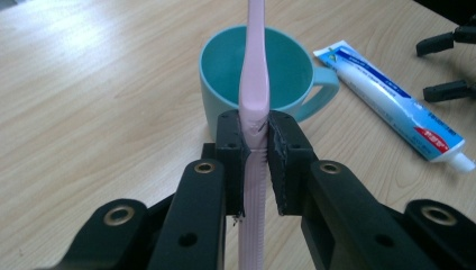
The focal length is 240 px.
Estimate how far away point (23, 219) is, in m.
0.208
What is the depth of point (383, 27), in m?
0.377
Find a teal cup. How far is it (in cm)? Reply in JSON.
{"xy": [296, 75], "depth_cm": 21.1}
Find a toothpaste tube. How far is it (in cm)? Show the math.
Position in the image: (427, 133)
Endpoints: (385, 121), (407, 94)
Apparent size = sqrt((407 - 385)**2 + (121 - 94)**2) = 35 px
Real size ~ 3.7 cm
Depth = focal length * real size / apparent size = 240 * 3.7 / 35 = 25.4 cm
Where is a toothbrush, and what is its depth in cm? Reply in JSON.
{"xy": [253, 107], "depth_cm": 9.0}
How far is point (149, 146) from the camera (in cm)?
24.9
